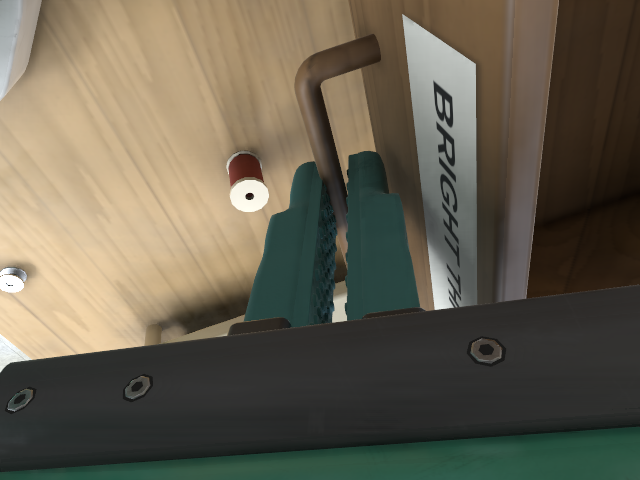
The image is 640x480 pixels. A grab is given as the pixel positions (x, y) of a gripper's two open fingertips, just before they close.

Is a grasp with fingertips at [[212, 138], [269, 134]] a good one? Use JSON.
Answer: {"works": false, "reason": "misses"}

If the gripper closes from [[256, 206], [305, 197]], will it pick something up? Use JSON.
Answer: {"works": false, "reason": "misses"}

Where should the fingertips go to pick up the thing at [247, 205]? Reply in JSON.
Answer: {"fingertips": [[214, 180], [276, 170]]}

